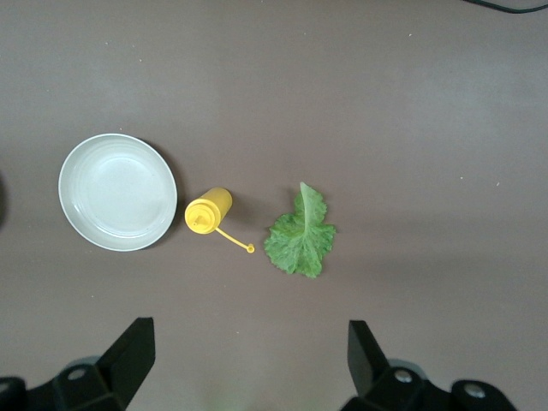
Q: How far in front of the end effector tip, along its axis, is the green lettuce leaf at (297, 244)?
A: Around 40.3cm.
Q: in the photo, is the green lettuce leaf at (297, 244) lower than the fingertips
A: No.
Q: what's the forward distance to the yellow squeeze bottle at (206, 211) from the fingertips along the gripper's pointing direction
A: Around 26.4cm.
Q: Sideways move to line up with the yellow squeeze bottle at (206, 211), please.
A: Left 7.5cm.
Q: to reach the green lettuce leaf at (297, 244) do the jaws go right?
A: Yes.
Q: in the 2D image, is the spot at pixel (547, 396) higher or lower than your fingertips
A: Lower.
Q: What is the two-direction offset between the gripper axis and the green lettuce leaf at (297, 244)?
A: Right 5.1cm, down 5.2cm.
